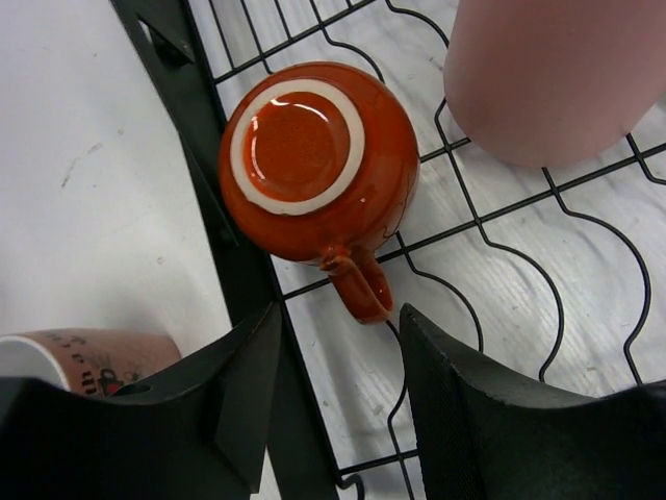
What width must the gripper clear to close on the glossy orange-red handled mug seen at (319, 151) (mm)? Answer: 74 mm
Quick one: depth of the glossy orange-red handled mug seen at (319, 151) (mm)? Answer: 143 mm
